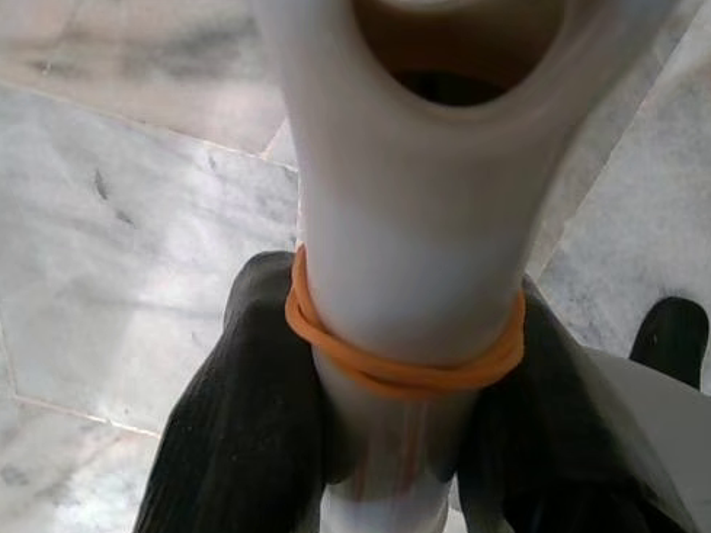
**Check whether the distance from the camera to pixel (x=204, y=244) is below 30 centimeters. (yes/no)**
No.

**Check whether the distance from the camera to the handle at pixel (x=404, y=183) is below 8 centimeters. (yes/no)**
Yes.

**Check whether the distance from the camera to pixel (x=272, y=334) is below 14 centimeters. (yes/no)**
Yes.

**Check whether the distance from the camera to pixel (x=147, y=384) is below 100 centimeters. (yes/no)**
Yes.

**Check whether the distance from the camera to pixel (x=367, y=453) is below 5.4 centimeters. (yes/no)**
No.

**Check whether the distance from the camera to pixel (x=685, y=288) is below 40 centimeters. (yes/no)**
No.

**Tell me which of pixel (x=153, y=391) and pixel (x=367, y=427) is more distant from the lens.**
pixel (x=153, y=391)

